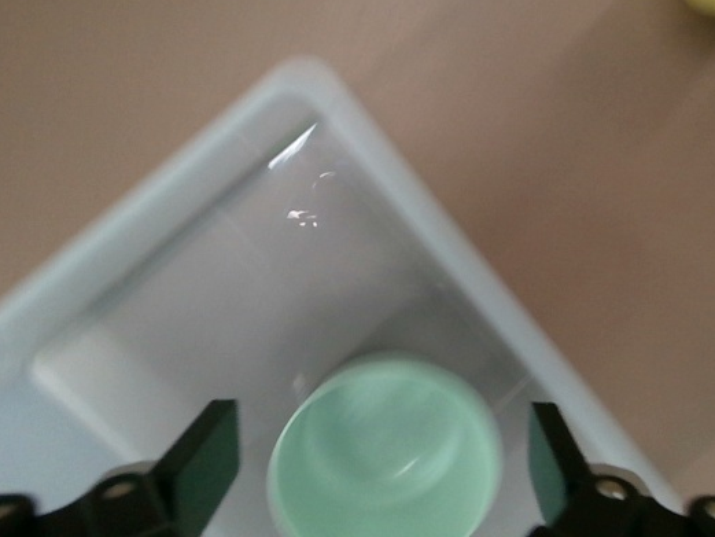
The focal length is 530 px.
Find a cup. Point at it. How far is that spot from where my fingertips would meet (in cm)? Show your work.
Where the fingertips would meet: pixel (385, 414), depth ≈ 16.4 cm
Cup: pixel (391, 451), depth ≈ 31.5 cm
Ahead = object depth − fingertip depth = 31.5 − 16.4 = 15.1 cm
Right of the fingertips ≈ -0.6 cm
Down from the fingertips ≈ 7.9 cm
Total distance = √(ahead² + right² + down²) = √(15.1² + (-0.6)² + 7.9²) = 17.1 cm
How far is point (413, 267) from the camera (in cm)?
31.4
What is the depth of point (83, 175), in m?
0.288
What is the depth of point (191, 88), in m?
0.286
